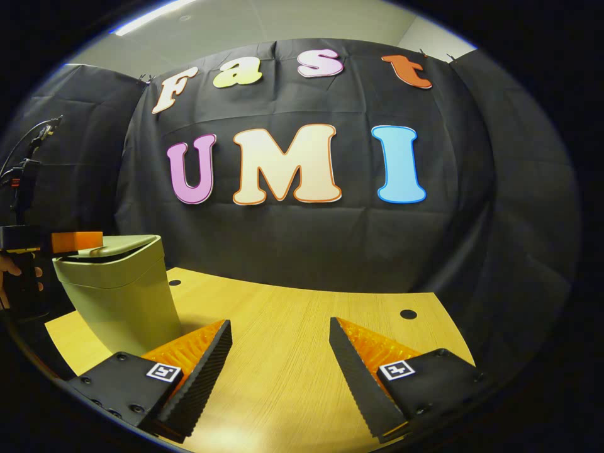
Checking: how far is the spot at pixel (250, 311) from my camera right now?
52.1 centimeters
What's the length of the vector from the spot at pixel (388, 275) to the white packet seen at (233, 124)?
Can't see any white packet
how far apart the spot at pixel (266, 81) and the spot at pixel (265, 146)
34.1 centimeters
